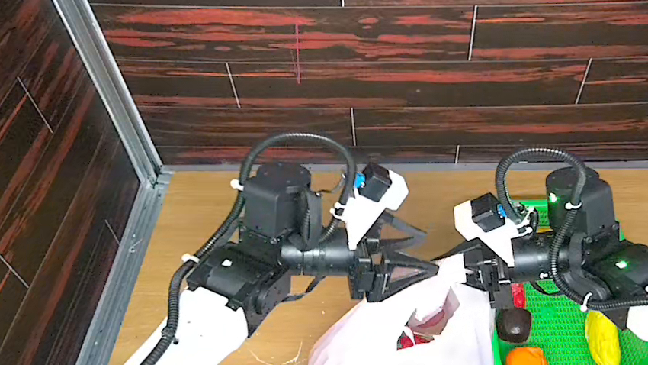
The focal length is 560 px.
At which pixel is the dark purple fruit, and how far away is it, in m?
(513, 325), 0.925 m
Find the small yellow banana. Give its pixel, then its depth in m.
(605, 350), 0.897 m
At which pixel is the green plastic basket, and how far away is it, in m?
(569, 350), 0.940 m
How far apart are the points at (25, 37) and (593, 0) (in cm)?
90.9
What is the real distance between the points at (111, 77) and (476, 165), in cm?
74.8
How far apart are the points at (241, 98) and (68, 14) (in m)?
0.314
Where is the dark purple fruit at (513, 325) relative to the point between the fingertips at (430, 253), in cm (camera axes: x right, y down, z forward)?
15.5, 13.4, 25.3
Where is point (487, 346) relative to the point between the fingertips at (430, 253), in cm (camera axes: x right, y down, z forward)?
8.2, 12.9, 7.7
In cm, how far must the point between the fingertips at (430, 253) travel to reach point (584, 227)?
18.0
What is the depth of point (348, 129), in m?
1.167
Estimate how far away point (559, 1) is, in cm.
94.4
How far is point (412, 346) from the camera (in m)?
0.683
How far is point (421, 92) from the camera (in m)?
1.086
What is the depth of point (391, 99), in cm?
110.0
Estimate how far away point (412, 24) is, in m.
0.974
